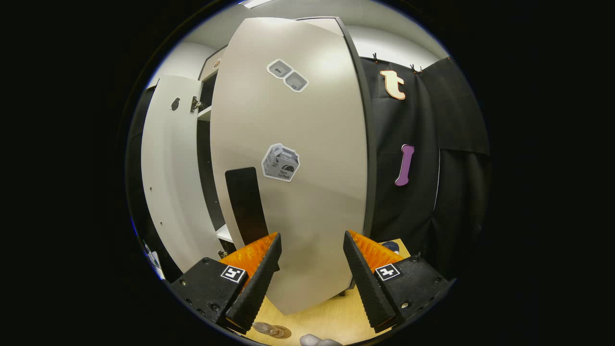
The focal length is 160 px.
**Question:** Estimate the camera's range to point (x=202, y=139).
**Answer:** roughly 37.7 centimeters

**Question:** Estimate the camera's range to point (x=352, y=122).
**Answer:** roughly 23.5 centimeters

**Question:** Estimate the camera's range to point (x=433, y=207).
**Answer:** roughly 83.0 centimeters

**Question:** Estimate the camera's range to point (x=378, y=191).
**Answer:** roughly 78.8 centimeters

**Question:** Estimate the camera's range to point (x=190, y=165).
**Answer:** roughly 33.3 centimeters

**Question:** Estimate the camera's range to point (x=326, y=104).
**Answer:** roughly 21.5 centimeters

